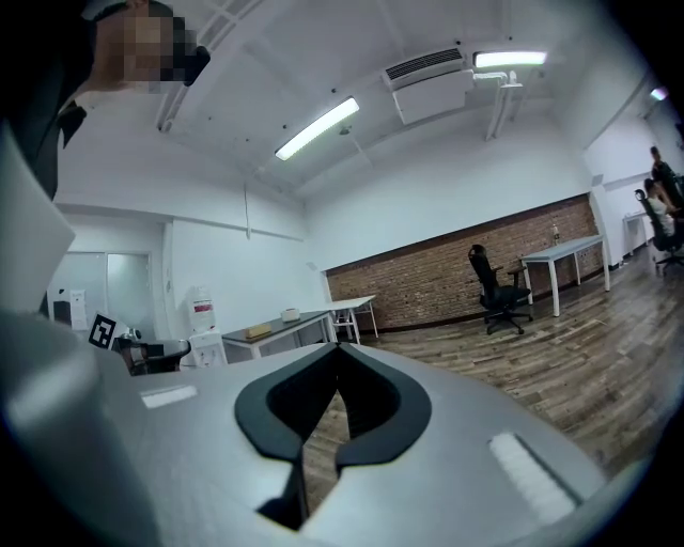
**Question:** What is the depth separation between pixel 374,121 and pixel 350,290, the farther of the two? In metres, please.
**Answer:** 1.06 m

**Question:** For this image, determine the depth of pixel 330,191. In metres, please.
**Answer:** 2.81 m

**Question:** What's the depth of pixel 394,279 in this frame? In metres, please.
**Answer:** 2.44 m

**Question:** What's the camera's distance to pixel 450,329? In metres, please.
**Answer:** 1.88 m

